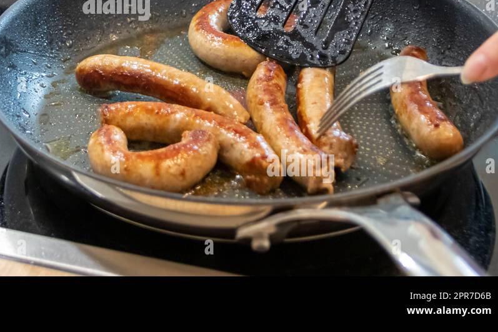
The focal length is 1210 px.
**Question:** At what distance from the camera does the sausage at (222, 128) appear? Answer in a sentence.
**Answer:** Measured from the camera, the sausage at (222, 128) is 761 mm away.

